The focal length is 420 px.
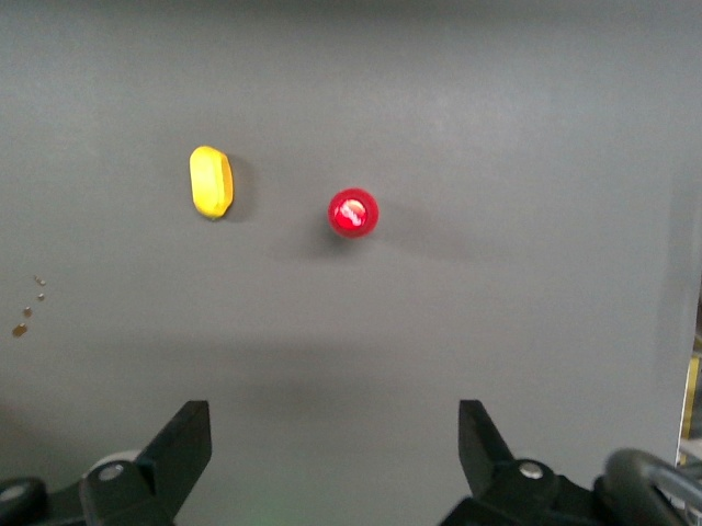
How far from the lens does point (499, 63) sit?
19.94 inches

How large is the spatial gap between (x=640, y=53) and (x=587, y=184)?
0.543 feet

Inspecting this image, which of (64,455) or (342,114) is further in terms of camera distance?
(64,455)

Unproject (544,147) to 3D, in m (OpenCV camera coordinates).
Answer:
(0.232, -0.143, 0.518)

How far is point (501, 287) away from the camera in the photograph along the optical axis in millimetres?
540

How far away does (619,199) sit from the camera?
52.5cm

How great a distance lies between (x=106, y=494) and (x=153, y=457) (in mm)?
19

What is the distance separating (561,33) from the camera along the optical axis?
0.50 m

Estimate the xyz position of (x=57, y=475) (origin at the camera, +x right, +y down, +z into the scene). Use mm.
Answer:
(-410, 292, 576)

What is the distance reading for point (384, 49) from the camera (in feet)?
1.66

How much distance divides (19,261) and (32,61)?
0.816 feet

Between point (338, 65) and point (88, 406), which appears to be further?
point (88, 406)

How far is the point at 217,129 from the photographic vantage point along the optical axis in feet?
1.70

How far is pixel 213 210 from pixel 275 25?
23.5 centimetres

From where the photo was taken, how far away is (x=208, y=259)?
53.8 centimetres

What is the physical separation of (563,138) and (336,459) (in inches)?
20.04

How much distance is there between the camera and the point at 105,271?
541 mm

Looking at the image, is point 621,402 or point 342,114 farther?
point 621,402

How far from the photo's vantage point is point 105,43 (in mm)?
508

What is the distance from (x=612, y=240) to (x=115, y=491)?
0.59 metres

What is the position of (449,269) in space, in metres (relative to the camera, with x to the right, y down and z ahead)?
(0.118, 0.007, 0.537)
